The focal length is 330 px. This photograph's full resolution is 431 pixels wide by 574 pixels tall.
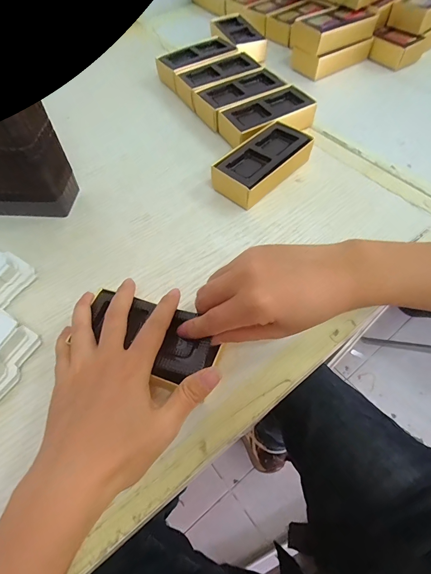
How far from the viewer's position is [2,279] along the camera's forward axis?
0.308 metres

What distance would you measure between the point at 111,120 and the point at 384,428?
1.865 feet

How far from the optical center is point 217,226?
354 millimetres

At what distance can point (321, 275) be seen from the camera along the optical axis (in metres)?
0.212

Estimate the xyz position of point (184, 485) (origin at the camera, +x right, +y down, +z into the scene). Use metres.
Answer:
(-0.022, 0.138, 0.227)

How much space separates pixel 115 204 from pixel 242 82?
0.247 m

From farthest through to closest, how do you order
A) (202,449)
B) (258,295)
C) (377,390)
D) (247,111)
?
(377,390) > (247,111) > (202,449) > (258,295)

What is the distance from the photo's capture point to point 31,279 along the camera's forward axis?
321 mm

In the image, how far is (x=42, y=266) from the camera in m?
0.334

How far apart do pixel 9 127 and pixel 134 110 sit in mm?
238

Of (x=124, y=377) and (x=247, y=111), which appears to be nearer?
(x=124, y=377)

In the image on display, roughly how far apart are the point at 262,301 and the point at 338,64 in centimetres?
53.1

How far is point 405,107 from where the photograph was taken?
451 millimetres

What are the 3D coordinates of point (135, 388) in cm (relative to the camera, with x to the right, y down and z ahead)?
(-5.1, 6.5, 20.9)

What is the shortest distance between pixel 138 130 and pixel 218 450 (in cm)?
41.7

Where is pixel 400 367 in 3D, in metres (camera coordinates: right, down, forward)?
(0.547, 0.238, 0.966)

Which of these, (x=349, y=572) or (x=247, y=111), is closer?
(x=349, y=572)

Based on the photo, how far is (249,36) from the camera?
1.699ft

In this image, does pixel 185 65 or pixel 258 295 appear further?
pixel 185 65

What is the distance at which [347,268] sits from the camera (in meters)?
0.217

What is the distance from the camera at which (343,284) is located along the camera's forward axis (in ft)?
0.710

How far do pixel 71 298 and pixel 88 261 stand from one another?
0.144 feet

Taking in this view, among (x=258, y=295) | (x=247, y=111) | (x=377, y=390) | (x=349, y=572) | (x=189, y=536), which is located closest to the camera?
(x=258, y=295)
